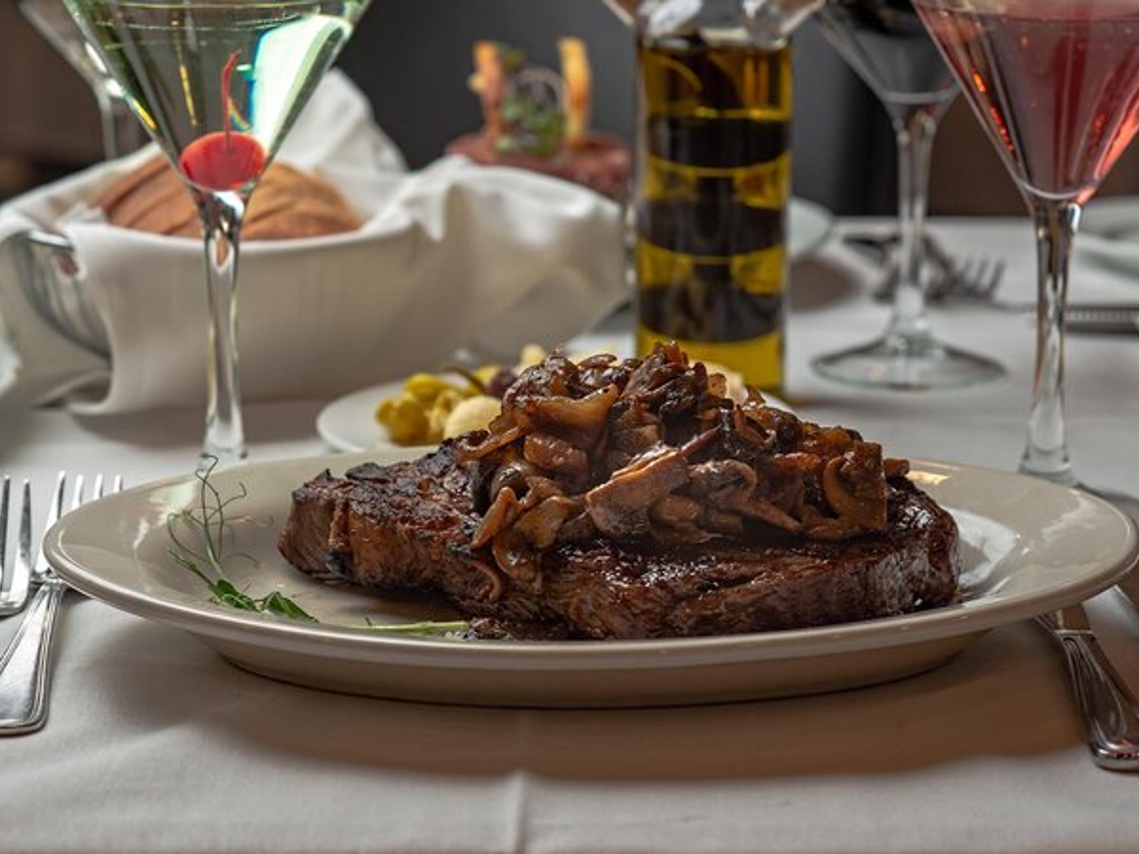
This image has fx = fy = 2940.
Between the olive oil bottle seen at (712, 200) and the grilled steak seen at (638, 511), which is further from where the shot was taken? Of the grilled steak seen at (638, 511) and the olive oil bottle seen at (712, 200), the one with the larger depth is the olive oil bottle.
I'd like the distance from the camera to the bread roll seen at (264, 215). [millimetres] The bread roll seen at (264, 215) sits 1288 mm from the camera.
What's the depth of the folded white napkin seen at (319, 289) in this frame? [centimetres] From the lens, the folded white napkin seen at (319, 289) is about 126.9 cm away.
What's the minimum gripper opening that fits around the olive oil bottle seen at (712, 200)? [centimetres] The olive oil bottle seen at (712, 200) has a width of 6.6 cm.
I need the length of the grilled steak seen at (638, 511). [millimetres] From one end to the other, the grilled steak seen at (638, 511) is roughly 205 mm.
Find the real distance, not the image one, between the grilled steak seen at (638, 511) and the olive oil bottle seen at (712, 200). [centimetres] The estimated distance from the olive oil bottle seen at (712, 200) to the grilled steak seen at (638, 511) is 37.0 cm.
